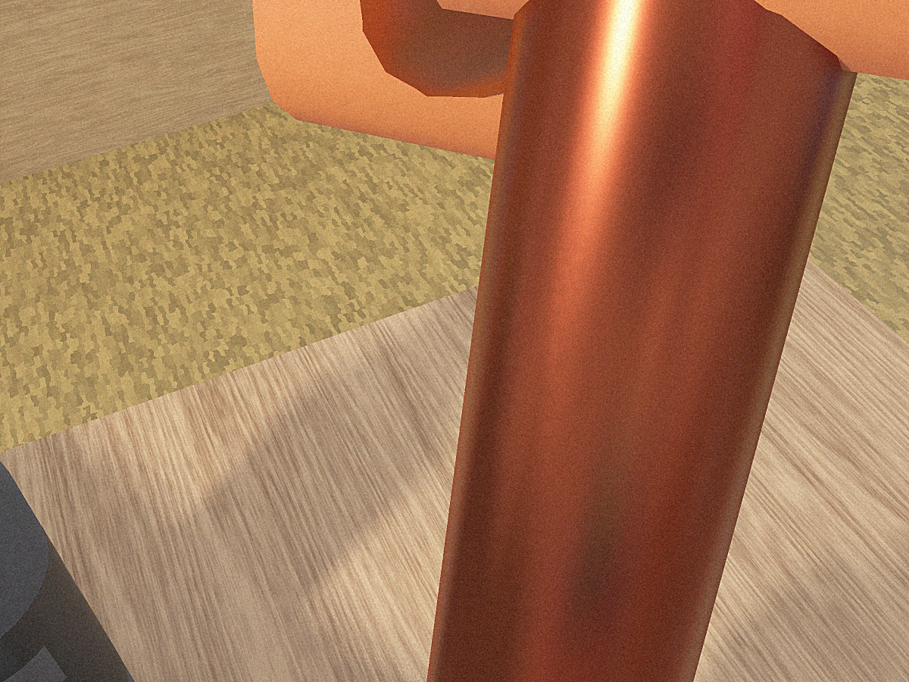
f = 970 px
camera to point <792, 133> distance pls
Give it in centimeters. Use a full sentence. In this image, the depth of point <792, 133> is roughly 16.6 cm.
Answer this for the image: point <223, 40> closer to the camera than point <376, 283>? No.
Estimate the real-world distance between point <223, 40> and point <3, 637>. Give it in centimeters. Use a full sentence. A straight line from point <223, 40> to point <3, 637> would be 238.7 cm long.
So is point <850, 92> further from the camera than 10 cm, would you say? Yes.
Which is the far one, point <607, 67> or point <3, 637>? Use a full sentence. Given point <607, 67> and point <3, 637>, the farther one from the lens is point <3, 637>.
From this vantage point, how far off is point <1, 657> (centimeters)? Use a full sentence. In camera coordinates, point <1, 657> has a depth of 36.2 cm.
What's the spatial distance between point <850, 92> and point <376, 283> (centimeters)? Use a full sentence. In the real scene, point <850, 92> and point <376, 283> are separated by 198.8 cm, point to point.
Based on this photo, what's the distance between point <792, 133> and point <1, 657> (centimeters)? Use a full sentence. Measured point to point, point <792, 133> and point <1, 657> are 33.7 cm apart.
